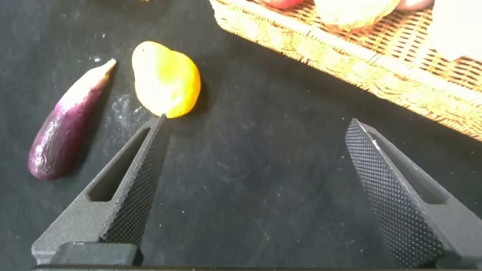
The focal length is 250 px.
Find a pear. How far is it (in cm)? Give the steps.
Pixel: (166, 79)
Edge pixels: (132, 68), (198, 96)
Size in the image = √((198 - 132)² + (96 - 68)²) = 72 px
Actual size ≈ 7.0 cm
Depth = focal length × actual size / size in the image = 250 × 7.0 / 72 = 24.3 cm
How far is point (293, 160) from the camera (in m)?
0.260
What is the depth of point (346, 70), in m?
0.236
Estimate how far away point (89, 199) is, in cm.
7.9
